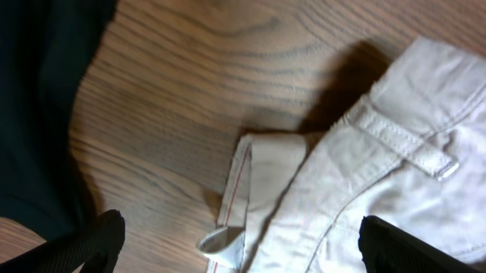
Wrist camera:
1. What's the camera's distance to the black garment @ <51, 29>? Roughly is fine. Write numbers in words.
one hundred twenty-eight millimetres
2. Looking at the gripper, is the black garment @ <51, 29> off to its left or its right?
left
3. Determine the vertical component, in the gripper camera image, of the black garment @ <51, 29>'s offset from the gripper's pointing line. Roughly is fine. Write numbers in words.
up by sixty-seven millimetres
